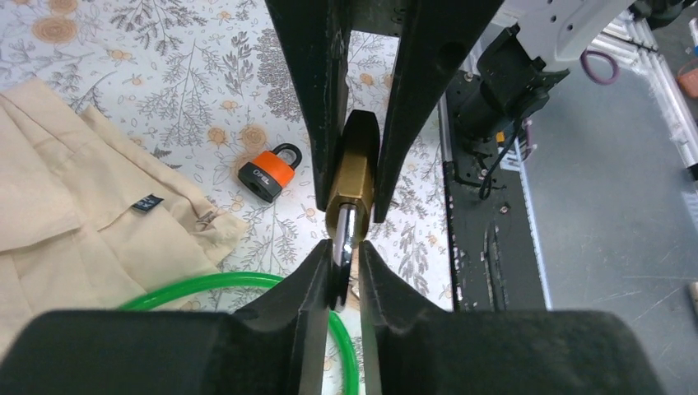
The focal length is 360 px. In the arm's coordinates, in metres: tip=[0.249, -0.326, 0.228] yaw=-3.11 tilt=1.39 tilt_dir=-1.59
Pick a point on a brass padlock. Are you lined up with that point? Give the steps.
Brass padlock: at (354, 169)
Spot straight below the gripper: (345, 245)
Gap right in the picture ≈ -0.007 m (measured parallel to the ground, though from here the point appears right of the landing spot)
Gap up in the picture ≈ 0.015 m
Picture right, in the arm's axes = (cos(yaw), sin(yaw)) = (cos(-3.11), sin(-3.11)) = (-1.000, -0.032)
Picture up, in the arm's axes = (-sin(yaw), cos(yaw)) = (0.032, -1.000)
Move = gap right × picture right + gap up × picture up = -0.007 × (-1.000, -0.032) + 0.015 × (0.032, -1.000) = (0.007, -0.015) m
New position = tip + move = (0.249, -0.326) + (0.007, -0.015) = (0.256, -0.341) m
Distance to move = √(0.007² + (-0.015)²) = 0.017 m
Lined up (within 0.02 m)? 0.017 < 0.02, so yes
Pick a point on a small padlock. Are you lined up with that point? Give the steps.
Small padlock: at (268, 175)
Spot straight below the gripper: (345, 245)
Gap right in the picture ≈ -0.034 m
Gap up in the picture ≈ 0.142 m
Picture right, in the arm's axes = (cos(yaw), sin(yaw)) = (cos(-3.11), sin(-3.11)) = (-1.000, -0.032)
Picture up, in the arm's axes = (-sin(yaw), cos(yaw)) = (0.032, -1.000)
Move = gap right × picture right + gap up × picture up = -0.034 × (-1.000, -0.032) + 0.142 × (0.032, -1.000) = (0.039, -0.141) m
New position = tip + move = (0.249, -0.326) + (0.039, -0.141) = (0.288, -0.467) m
Distance to move = √(0.039² + (-0.141)²) = 0.146 m
Lined up (within 0.02 m)? 0.146 ≥ 0.02, so no
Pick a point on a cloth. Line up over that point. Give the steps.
Cloth: at (74, 206)
Spot straight below the gripper: (345, 245)
Gap right in the picture ≈ -0.179 m
Gap up in the picture ≈ 0.074 m
Picture right, in the arm's axes = (cos(yaw), sin(yaw)) = (cos(-3.11), sin(-3.11)) = (-1.000, -0.032)
Picture up, in the arm's axes = (-sin(yaw), cos(yaw)) = (0.032, -1.000)
Move = gap right × picture right + gap up × picture up = -0.179 × (-1.000, -0.032) + 0.074 × (0.032, -1.000) = (0.181, -0.068) m
New position = tip + move = (0.249, -0.326) + (0.181, -0.068) = (0.430, -0.394) m
Distance to move = √(0.181² + (-0.068)²) = 0.193 m
Lined up before the move (within 0.02 m)? 0.193 ≥ 0.02, so no
